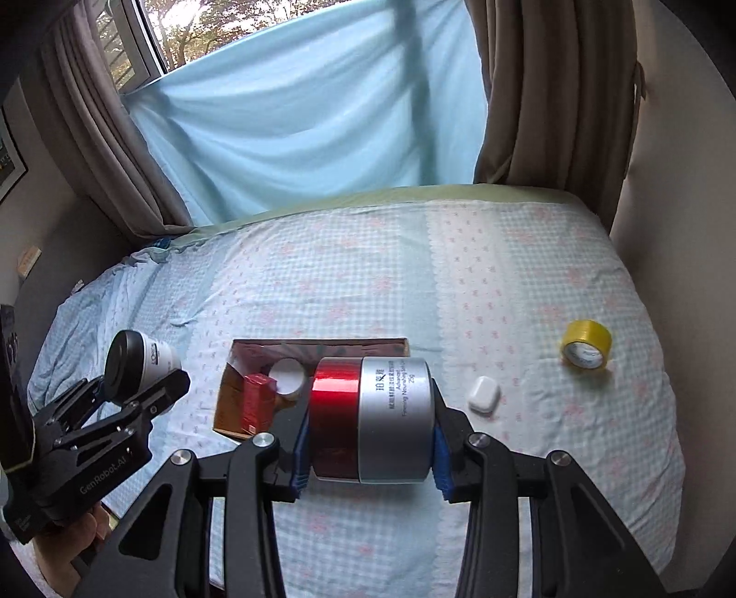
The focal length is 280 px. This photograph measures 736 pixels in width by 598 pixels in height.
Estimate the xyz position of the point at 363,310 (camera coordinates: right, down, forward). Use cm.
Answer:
(-1.1, -0.8, 55.6)

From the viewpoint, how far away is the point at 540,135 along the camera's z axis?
1.747 ft

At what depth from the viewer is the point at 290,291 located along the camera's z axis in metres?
0.628

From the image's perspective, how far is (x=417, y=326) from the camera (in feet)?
1.685

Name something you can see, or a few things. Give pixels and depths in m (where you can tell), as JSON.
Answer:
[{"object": "round white lid", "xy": [286, 375], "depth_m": 0.468}, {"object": "yellow tape roll", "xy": [587, 344]}, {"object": "red-and-silver jar", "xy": [370, 419], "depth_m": 0.087}, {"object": "open cardboard box", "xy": [322, 347], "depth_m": 0.439}, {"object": "red carton", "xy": [258, 400], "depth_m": 0.419}, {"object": "pale blue sheet", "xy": [299, 120], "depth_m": 0.761}]

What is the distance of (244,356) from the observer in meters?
0.480

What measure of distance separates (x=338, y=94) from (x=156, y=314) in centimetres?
90.8

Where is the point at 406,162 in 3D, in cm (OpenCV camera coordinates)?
(13.1, -53.6, 88.5)

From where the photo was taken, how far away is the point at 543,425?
0.367 metres

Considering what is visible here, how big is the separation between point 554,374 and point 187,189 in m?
1.448

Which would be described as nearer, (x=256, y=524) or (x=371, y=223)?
(x=256, y=524)

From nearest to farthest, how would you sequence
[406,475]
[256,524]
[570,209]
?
[256,524] → [406,475] → [570,209]

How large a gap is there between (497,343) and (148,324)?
0.961 m

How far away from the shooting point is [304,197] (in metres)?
1.037

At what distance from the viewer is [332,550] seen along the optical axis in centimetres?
32.2

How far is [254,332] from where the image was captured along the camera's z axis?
58.6cm

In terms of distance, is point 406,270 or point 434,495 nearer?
point 434,495

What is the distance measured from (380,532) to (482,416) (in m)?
0.244
